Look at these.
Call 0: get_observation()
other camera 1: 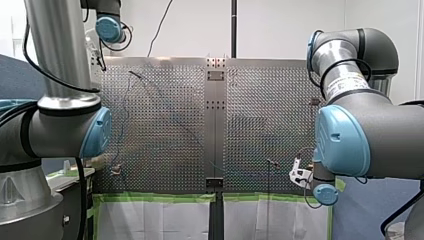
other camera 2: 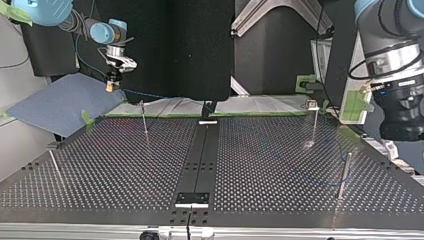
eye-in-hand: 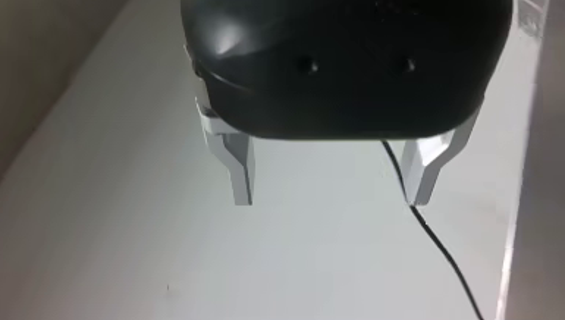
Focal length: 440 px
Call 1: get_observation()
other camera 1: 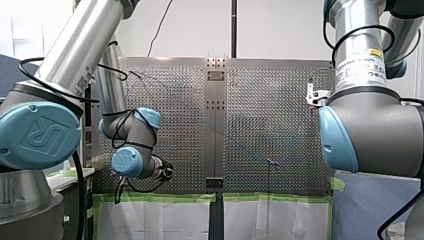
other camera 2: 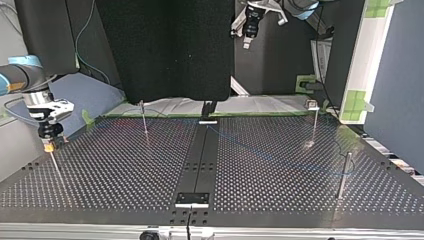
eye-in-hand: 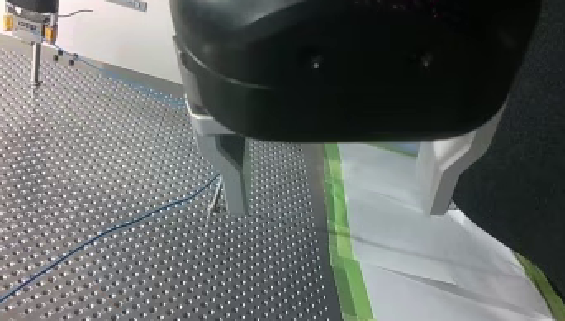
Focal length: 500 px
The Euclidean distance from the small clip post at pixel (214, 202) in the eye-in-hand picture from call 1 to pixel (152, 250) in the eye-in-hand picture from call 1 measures 0.14 metres.
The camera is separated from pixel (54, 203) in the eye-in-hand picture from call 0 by 1.73 metres.
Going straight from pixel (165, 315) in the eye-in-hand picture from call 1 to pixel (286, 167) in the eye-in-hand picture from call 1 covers 0.43 metres.
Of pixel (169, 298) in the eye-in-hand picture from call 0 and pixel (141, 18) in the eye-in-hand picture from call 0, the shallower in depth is pixel (169, 298) in the eye-in-hand picture from call 0.
